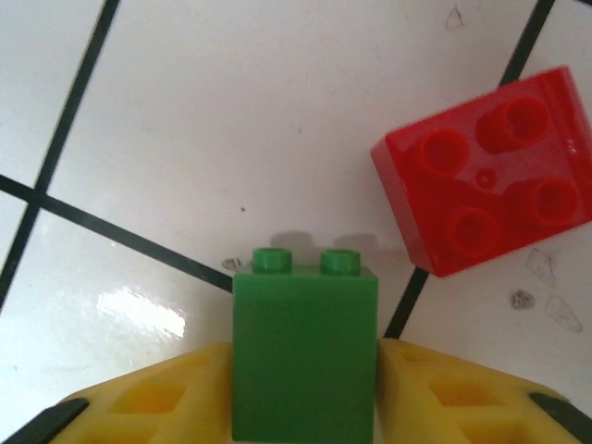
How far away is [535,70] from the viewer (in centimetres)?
8.9

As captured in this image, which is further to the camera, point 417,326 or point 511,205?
point 417,326

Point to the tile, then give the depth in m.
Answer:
[231,111], 0.092 m

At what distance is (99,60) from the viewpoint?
3.66 inches

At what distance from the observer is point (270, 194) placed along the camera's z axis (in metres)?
0.093

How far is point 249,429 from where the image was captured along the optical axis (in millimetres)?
79

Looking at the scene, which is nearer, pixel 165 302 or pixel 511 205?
pixel 511 205

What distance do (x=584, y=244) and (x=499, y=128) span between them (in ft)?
0.150

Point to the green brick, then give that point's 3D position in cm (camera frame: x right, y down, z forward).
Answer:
(305,342), at (0.2, 2.5, 7.8)

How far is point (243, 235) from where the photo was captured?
0.307ft

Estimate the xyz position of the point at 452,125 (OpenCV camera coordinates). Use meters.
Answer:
(0.031, -0.020, 0.073)

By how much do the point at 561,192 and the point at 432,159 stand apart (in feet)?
0.082

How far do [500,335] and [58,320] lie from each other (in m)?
0.116

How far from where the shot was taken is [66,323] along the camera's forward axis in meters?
0.097

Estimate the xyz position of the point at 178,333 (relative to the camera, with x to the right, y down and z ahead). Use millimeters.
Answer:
(-31, 28, 96)

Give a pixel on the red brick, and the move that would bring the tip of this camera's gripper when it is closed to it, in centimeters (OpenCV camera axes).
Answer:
(490, 190), offset (3.6, -4.1, -2.1)

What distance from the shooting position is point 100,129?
0.308 ft

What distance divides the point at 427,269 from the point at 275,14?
7.2 centimetres

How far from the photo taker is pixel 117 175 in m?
0.094
